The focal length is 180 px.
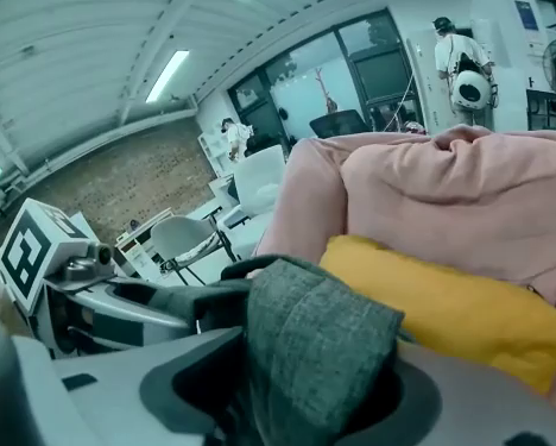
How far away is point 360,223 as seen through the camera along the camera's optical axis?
11.47 inches

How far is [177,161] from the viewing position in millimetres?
3955

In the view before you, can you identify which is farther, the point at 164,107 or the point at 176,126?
the point at 176,126

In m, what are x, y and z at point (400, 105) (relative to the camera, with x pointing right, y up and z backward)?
(2.063, 2.079, -2.451)

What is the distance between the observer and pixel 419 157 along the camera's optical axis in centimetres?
19.5

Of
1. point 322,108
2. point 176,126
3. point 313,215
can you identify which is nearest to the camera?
point 313,215

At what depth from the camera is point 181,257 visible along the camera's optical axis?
133.2 centimetres

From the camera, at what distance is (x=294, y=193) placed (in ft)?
1.165

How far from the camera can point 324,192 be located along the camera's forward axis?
13.26 inches

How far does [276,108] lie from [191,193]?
276.1 centimetres

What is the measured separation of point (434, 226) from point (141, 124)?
4.601m

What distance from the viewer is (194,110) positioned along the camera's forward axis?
396.4cm

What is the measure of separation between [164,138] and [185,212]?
1.828 metres

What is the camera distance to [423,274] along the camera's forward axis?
172 mm

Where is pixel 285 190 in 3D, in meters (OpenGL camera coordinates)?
(0.016, 0.066, -0.367)

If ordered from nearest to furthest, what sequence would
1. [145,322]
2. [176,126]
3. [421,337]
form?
1. [145,322]
2. [421,337]
3. [176,126]

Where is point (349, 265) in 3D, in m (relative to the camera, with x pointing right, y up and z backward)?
(0.107, -0.063, -0.251)

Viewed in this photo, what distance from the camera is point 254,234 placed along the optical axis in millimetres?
1214

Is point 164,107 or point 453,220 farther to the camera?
point 164,107

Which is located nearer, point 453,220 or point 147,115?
point 453,220

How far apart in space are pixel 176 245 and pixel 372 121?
11.801 feet

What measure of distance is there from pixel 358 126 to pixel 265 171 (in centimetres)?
84.8

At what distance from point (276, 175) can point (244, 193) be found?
31.0 cm
